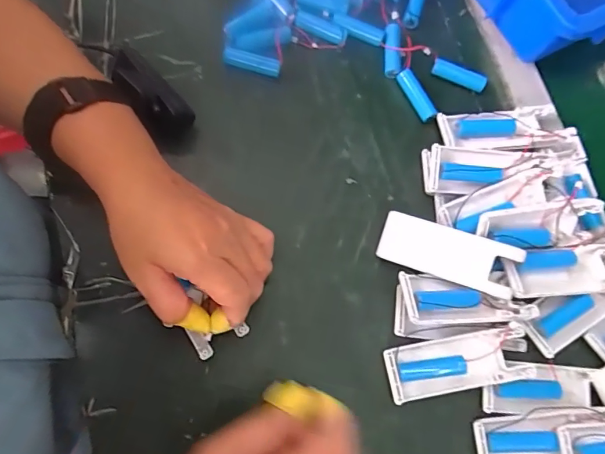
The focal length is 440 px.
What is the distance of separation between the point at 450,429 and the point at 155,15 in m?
0.422

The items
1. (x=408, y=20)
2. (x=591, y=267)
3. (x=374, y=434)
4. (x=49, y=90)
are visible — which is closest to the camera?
(x=49, y=90)

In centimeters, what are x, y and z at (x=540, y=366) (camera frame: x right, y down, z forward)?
(18.9, 11.1, 34.6)

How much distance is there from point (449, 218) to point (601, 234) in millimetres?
136

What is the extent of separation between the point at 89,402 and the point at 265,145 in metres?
0.236

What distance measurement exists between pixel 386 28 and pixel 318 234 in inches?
7.93

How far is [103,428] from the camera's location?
30.1 cm

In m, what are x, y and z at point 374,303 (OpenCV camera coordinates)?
(0.057, 0.061, 0.348)

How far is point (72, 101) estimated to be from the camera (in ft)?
0.940

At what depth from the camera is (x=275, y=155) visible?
1.232 ft

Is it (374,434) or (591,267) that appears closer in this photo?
(374,434)

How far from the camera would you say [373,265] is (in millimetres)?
360

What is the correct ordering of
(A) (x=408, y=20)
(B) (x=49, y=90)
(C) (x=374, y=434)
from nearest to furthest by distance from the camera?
1. (B) (x=49, y=90)
2. (C) (x=374, y=434)
3. (A) (x=408, y=20)

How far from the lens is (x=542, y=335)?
1.109 ft

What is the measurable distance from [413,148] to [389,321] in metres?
0.151

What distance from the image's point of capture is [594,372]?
0.340 metres

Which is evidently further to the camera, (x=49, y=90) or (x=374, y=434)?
(x=374, y=434)

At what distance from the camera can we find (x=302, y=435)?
23.8 centimetres

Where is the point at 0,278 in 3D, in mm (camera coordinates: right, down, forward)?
(-188, 32, 271)

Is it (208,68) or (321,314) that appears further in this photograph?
(208,68)

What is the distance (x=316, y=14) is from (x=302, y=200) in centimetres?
17.8

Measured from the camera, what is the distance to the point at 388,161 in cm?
38.0

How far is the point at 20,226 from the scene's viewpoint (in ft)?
0.957
